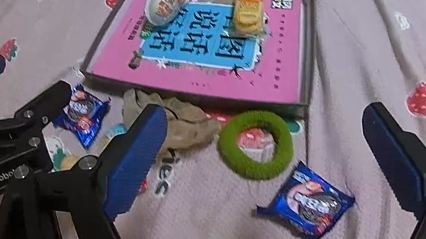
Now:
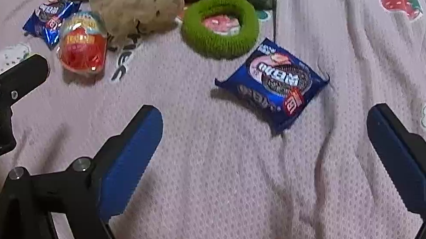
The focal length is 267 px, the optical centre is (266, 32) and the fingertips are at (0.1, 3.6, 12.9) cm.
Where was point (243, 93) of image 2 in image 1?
[281, 218]
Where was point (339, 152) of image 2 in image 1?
out of view
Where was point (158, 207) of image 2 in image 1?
out of view
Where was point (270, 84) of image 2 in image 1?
[305, 214]
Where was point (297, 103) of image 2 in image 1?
[327, 225]
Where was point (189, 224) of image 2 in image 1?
out of view
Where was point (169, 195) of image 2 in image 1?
out of view
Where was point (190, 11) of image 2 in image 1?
[226, 126]
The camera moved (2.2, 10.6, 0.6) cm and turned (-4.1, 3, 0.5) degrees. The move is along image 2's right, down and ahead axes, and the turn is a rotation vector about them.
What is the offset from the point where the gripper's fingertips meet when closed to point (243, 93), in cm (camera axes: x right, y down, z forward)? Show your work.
In image 1: (281, 218)
Lens distortion: too large to triangulate
Depth by eye ≈ 20.6 cm
Right of the camera = (x − centre x) × depth / focal length = (243 − 266) × 20.6 / 267 = -1.8 cm
Down from the camera = (y − centre y) × depth / focal length = (93 − 32) × 20.6 / 267 = 4.7 cm
From the fingertips = (right, down, depth) − fingertips = (-1.8, 4.7, 20.6) − (0.1, 3.6, 12.9) = (-1.9, 1.1, 7.7) cm
Between the fingers? no
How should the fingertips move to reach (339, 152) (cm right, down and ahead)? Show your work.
In image 1: out of view, so can't triangulate
Depth by eye ≈ 18.7 cm
Right of the camera ≈ 5.7 cm
Down from the camera ≈ 9.3 cm
From the fingertips = (right, down, depth) − fingertips = (5.7, 9.3, 18.7) − (0.1, 3.6, 12.9) = (5.6, 5.7, 5.8) cm
Between the fingers? no
